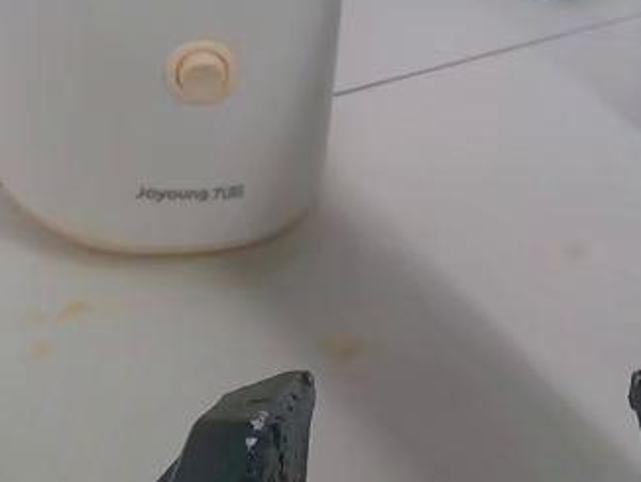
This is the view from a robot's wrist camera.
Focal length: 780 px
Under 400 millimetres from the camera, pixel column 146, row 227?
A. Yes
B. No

A.

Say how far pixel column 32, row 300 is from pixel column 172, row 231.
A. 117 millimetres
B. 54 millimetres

B.

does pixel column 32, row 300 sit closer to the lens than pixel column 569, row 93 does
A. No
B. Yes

B.

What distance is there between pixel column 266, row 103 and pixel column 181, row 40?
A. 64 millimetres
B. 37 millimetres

B.

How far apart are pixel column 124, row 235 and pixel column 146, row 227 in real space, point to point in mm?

8 millimetres

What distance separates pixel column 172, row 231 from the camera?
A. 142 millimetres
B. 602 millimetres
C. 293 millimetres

C.

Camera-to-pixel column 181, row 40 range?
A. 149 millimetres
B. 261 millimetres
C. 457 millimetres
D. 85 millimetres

B.

